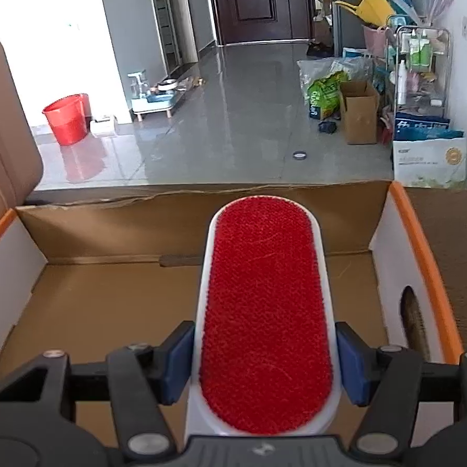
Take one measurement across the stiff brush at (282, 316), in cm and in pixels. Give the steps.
Physical span ≈ 4.8 cm
Opposite edges: (196, 316), (334, 316)
Apparent span = 334 − 196 = 138 px
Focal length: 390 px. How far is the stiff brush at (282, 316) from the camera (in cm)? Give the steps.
Distance from the camera = focal length × physical span ÷ apparent span = 390 × 4.8 ÷ 138 = 13.6 cm
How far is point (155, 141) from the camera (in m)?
2.366
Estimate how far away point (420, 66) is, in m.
1.452
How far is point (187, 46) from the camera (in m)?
3.495
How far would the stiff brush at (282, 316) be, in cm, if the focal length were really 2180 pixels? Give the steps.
Distance from the camera = focal length × physical span ÷ apparent span = 2180 × 4.8 ÷ 138 = 75.8 cm
